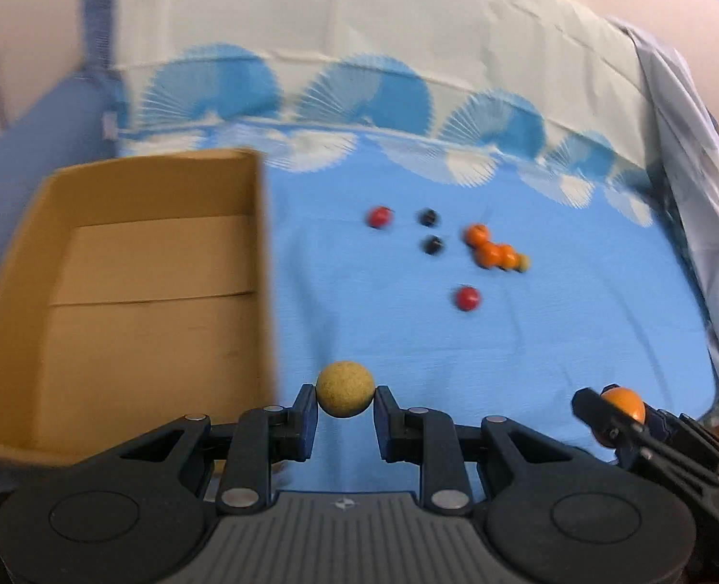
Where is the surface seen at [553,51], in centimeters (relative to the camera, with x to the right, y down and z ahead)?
(41.9, -51.8, 55.1)

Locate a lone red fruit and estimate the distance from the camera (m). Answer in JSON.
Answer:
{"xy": [466, 298], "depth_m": 0.445}

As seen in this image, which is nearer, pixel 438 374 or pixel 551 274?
pixel 438 374

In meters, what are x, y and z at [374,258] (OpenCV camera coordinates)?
(0.020, -0.044, 0.475)

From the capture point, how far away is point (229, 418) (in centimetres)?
29.5

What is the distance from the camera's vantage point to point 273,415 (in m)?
0.098

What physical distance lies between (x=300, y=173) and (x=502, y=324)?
380mm

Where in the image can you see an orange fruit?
[619,403]

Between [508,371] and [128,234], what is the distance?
0.512 metres

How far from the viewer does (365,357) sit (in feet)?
1.268

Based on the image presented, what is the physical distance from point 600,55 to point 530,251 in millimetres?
562

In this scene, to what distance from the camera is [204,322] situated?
34.8 centimetres

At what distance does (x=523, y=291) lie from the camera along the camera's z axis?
1.620ft

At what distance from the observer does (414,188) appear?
0.581m

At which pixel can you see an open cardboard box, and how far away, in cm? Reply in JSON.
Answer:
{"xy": [131, 294], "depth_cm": 34.5}

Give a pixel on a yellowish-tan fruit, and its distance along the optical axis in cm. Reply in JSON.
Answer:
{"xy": [345, 389], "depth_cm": 13.1}

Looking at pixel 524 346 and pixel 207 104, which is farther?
pixel 207 104

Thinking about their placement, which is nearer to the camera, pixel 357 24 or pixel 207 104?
pixel 357 24

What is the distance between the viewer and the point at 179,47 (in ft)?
1.469

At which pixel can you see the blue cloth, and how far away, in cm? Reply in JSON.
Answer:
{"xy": [574, 333], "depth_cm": 46.6}

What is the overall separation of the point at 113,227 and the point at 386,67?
1.715 ft

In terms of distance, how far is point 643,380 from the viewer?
0.433 meters
